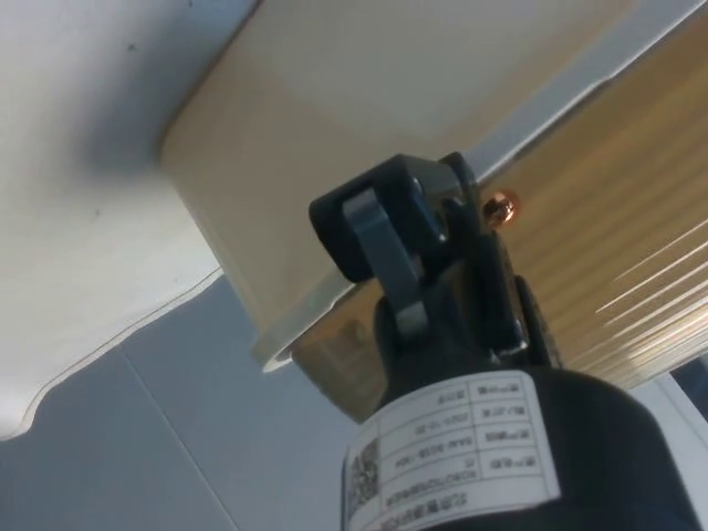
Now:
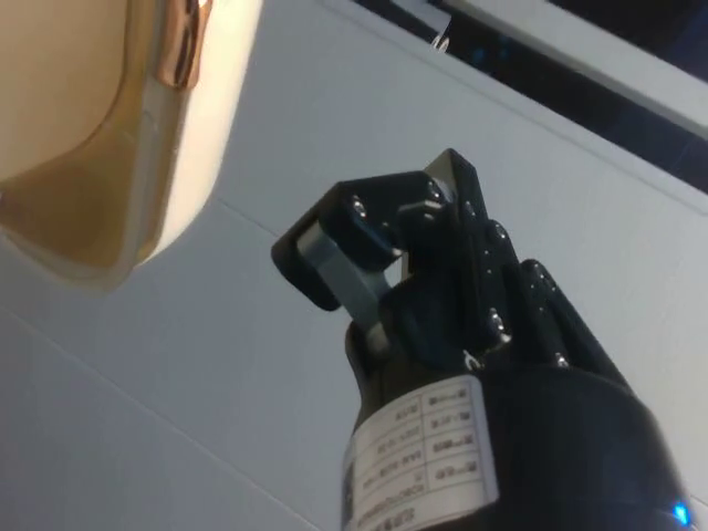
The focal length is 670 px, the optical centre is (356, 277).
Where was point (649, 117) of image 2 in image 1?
out of view
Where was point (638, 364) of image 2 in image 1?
out of view
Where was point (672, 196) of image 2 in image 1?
out of view
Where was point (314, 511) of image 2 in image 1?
out of view
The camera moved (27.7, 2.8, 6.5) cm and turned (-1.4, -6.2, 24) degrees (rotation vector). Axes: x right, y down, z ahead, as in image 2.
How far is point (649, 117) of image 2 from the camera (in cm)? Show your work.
Same point in image 1: out of view, so can't triangulate
Depth ≈ 78.8 cm
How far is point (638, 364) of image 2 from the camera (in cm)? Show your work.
Same point in image 1: out of view, so can't triangulate
Depth ≈ 87.6 cm
